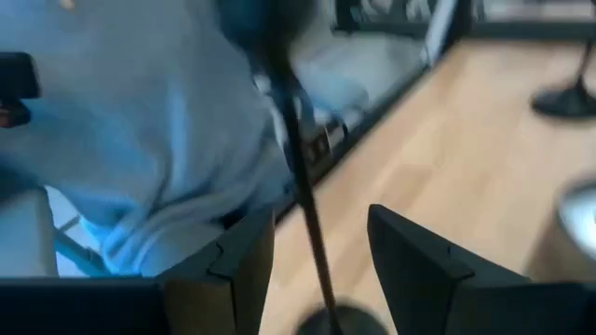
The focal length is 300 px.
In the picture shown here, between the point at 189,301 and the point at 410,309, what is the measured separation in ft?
0.20

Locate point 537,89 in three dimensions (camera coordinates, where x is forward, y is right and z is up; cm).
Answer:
(38.8, 31.3, 9.9)

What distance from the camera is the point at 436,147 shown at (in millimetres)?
341

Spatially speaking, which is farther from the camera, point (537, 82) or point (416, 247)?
point (537, 82)

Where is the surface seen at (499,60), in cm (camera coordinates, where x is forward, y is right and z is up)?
(46.9, 31.9, 16.5)

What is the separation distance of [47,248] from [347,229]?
42.3 centimetres

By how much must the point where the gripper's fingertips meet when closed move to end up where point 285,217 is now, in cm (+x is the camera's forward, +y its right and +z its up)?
(19.7, -2.1, -3.3)

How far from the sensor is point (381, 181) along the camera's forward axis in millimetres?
317

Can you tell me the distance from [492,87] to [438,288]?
1.471ft

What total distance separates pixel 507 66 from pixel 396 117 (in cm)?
20.8

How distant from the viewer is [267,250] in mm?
89

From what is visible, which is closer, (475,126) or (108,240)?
(475,126)

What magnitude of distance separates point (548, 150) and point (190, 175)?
52.0 cm

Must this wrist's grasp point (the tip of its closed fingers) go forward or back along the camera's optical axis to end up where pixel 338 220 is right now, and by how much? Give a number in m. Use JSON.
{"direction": "forward", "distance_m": 0.180}

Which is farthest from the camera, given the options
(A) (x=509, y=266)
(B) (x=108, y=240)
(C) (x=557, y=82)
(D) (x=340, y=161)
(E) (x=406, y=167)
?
(B) (x=108, y=240)

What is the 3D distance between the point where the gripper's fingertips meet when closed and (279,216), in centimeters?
20.3

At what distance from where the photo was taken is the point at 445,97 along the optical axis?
420 millimetres

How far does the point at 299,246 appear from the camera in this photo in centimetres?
27.5

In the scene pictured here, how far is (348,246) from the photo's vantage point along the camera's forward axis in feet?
0.87

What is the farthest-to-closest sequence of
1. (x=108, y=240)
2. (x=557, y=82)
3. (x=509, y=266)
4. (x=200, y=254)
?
(x=108, y=240)
(x=557, y=82)
(x=509, y=266)
(x=200, y=254)

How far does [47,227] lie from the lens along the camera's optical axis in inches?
17.55

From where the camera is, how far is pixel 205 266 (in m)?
0.06

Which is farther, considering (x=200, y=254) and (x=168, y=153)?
(x=168, y=153)

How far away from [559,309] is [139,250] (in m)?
0.61

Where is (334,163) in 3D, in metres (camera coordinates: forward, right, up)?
(0.349, 0.044, 0.003)

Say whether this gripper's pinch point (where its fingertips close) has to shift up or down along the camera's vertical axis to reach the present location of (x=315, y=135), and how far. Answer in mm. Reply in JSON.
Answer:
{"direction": "up", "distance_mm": 51}

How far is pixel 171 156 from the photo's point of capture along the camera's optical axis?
1.788ft
